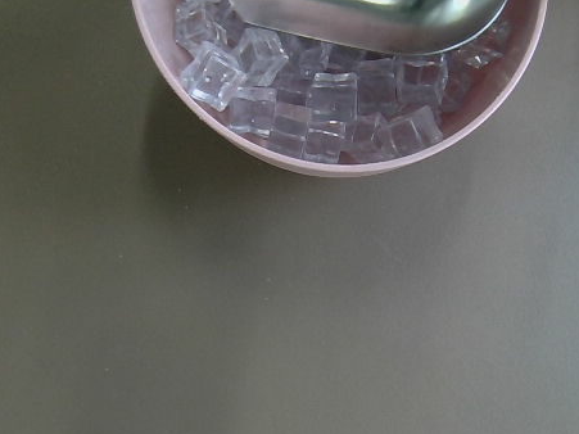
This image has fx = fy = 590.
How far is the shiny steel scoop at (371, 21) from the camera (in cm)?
30.1
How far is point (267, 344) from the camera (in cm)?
36.1
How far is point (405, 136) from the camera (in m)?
0.309
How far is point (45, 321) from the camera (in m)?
0.354
